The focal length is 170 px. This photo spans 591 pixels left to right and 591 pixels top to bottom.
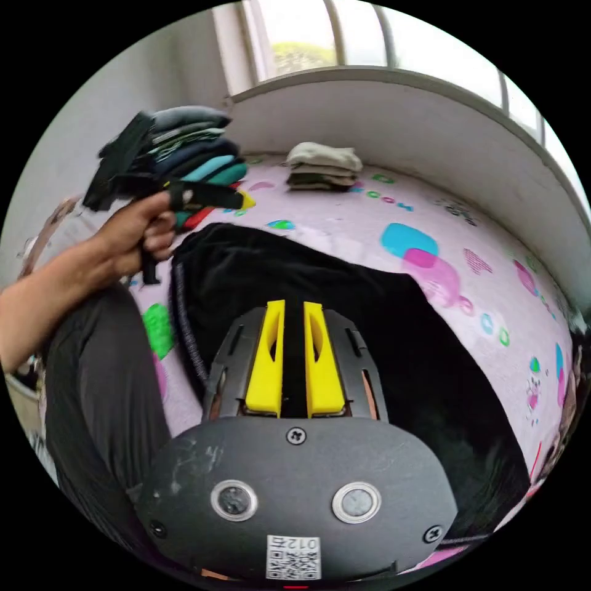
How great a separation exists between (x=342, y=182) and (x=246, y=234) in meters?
0.381

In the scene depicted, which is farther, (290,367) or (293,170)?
(293,170)

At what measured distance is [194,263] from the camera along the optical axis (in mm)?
312

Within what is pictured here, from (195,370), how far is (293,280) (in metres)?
0.229

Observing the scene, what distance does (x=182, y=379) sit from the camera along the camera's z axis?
9.79 inches

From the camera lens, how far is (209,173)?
0.475 meters

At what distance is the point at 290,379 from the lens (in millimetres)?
226

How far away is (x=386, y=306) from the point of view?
0.890ft

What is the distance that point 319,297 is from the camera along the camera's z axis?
29.6cm

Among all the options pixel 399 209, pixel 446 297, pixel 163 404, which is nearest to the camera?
pixel 163 404

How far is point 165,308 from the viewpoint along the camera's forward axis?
33.4 centimetres

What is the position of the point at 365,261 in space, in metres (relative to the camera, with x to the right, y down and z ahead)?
(0.144, -0.084, 0.346)

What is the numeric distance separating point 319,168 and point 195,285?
1.722ft

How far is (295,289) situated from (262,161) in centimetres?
102.4

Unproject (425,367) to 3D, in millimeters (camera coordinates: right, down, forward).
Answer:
(195, 101, 210)

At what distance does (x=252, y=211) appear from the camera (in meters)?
0.506

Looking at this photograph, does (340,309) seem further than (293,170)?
No

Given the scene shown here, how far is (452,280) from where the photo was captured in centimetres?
30.1

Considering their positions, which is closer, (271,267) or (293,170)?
(271,267)

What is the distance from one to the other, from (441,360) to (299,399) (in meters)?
0.230

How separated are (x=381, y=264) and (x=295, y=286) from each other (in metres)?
0.191

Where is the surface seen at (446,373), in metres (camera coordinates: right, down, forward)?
(0.235, 0.113, 0.198)

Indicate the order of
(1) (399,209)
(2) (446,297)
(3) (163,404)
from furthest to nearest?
(1) (399,209), (2) (446,297), (3) (163,404)
